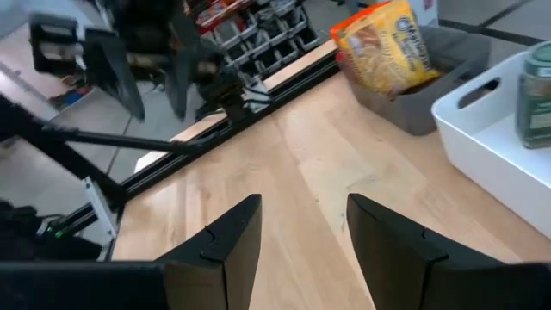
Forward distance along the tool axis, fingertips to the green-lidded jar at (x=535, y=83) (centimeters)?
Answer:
about 17.7 cm
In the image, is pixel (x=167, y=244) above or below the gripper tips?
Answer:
below
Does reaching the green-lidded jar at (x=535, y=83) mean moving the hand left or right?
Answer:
right
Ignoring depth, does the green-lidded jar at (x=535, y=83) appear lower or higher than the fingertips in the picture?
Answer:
higher
